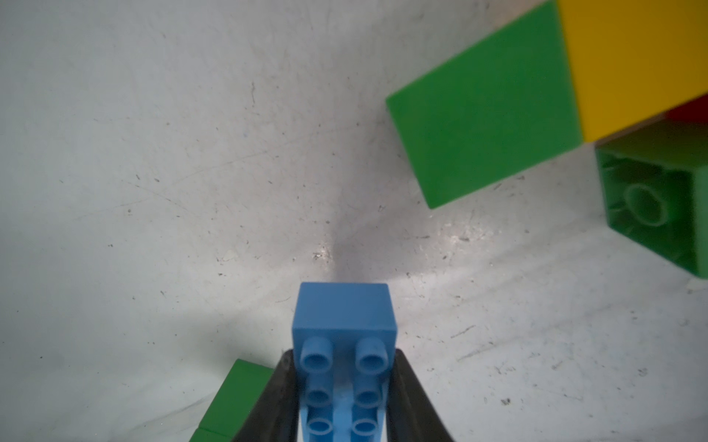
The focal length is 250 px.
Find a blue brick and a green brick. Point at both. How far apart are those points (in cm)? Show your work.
Blue brick: at (345, 329), depth ≈ 7.6 cm
Green brick: at (485, 117), depth ≈ 6.2 cm
Difference in the image plane ≈ 6.5 cm
Depth difference = 7.6 - 6.2 = 1.4 cm
Straight-line distance = √(difference in the image plane² + depth difference²) = √(6.5² + 1.4²) = 6.6 cm
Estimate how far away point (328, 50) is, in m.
0.088
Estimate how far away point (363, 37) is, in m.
0.085
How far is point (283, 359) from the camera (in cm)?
7.9
